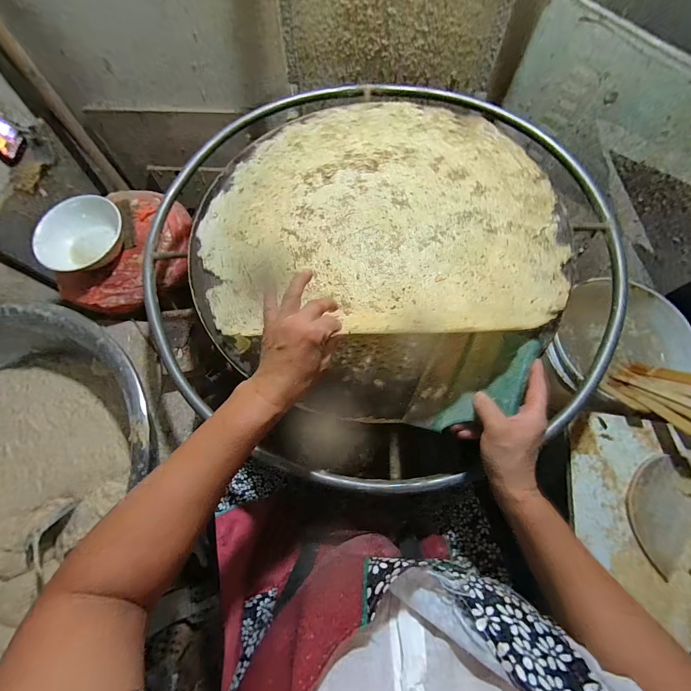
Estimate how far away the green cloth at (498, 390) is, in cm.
38.6
